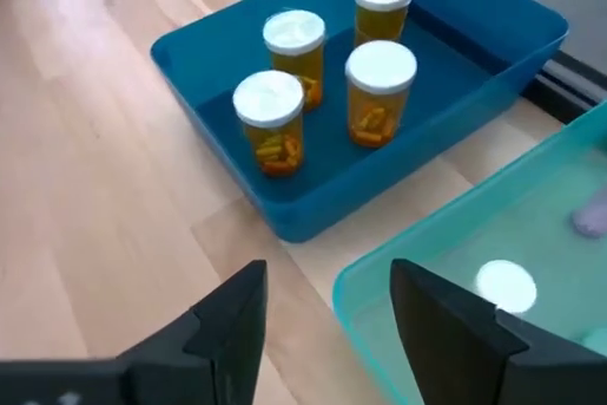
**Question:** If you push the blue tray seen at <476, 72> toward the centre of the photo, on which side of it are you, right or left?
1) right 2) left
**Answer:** 1

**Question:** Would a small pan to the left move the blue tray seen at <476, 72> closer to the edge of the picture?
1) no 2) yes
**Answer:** 2

